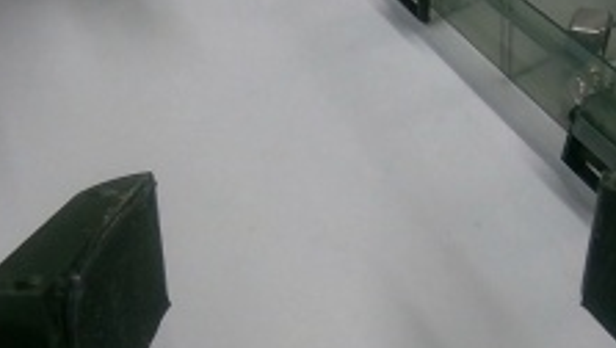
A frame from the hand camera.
distance to point (285, 203) minus distance to point (87, 247) (cm): 14.0
distance to point (17, 111) minus distance to point (109, 191) (cm): 19.7
distance to point (37, 62) minus distance to point (114, 120) (cm): 4.4
camera-to-point (296, 316) distance (cm): 18.7
point (37, 62) distance from point (109, 191) (cm): 25.1
